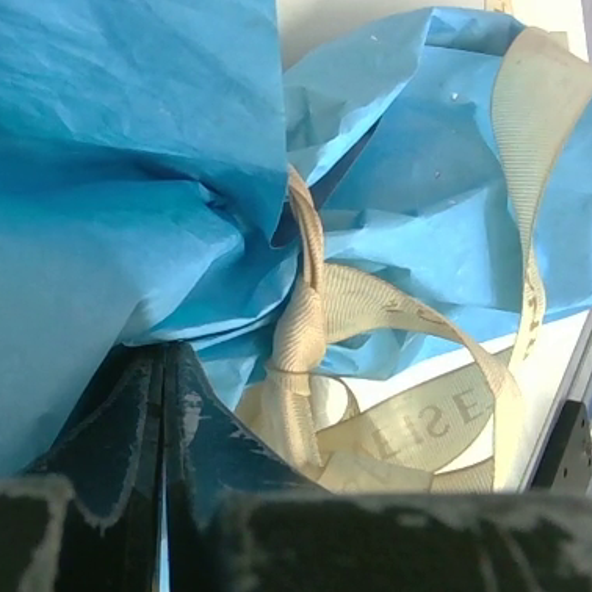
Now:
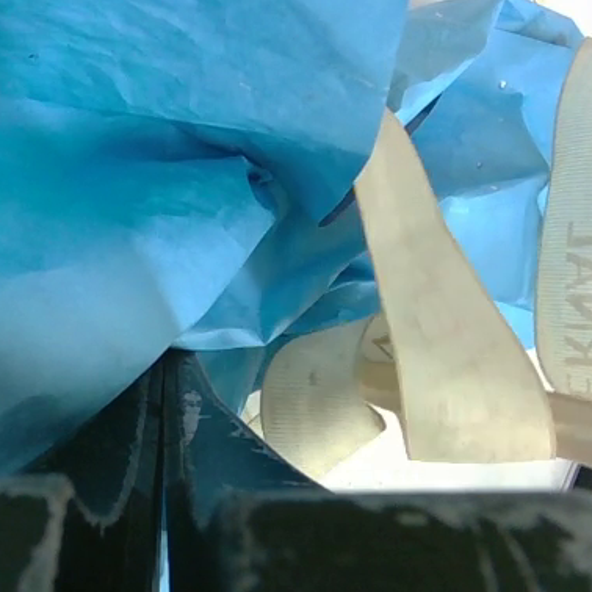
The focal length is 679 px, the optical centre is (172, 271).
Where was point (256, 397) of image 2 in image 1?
hidden
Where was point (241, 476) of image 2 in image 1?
on the gripper
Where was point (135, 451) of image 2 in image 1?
on the gripper
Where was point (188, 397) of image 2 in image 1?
on the gripper
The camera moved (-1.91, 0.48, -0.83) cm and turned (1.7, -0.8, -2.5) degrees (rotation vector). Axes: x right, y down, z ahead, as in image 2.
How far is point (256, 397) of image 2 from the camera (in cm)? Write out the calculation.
Same point in image 1: hidden, so can't triangulate
Depth ≈ 15.5 cm
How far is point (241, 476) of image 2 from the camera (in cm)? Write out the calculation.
Same point in image 1: it moves with the camera, so can't triangulate
Depth ≈ 7.6 cm
